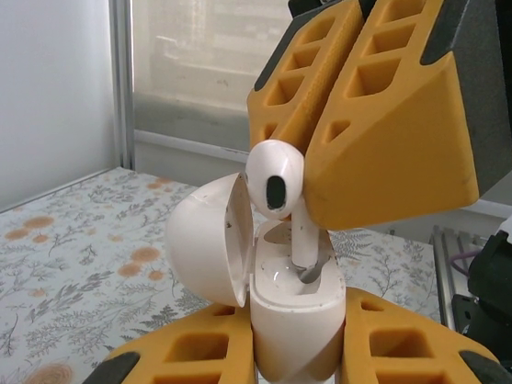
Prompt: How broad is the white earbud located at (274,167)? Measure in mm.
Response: 11

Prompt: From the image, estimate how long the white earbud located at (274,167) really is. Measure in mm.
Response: 15

